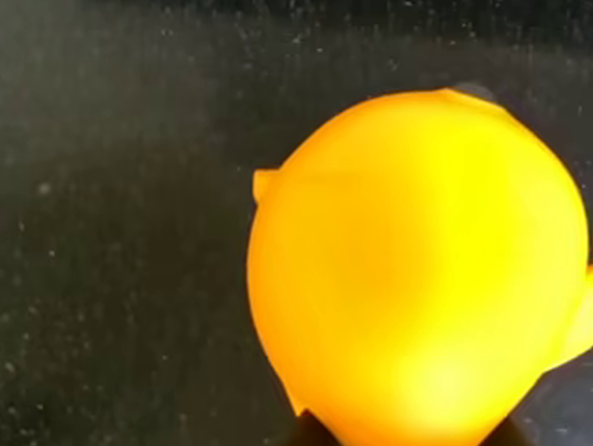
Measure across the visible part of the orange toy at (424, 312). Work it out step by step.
Real span ~ 4.5 cm
Edges: (296, 152), (505, 414)
Apparent span = sqrt((505 - 296)**2 + (414 - 152)**2) = 335 px
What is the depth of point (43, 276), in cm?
21.8
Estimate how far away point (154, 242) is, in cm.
21.9
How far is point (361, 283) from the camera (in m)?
0.073
